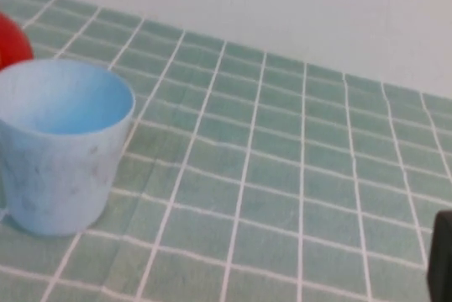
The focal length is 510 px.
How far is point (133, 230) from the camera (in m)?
0.340
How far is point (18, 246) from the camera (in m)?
0.308
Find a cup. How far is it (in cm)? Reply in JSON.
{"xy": [65, 108], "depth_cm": 33.6}
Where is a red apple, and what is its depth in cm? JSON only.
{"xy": [15, 49], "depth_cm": 36.7}
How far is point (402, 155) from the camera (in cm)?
50.5
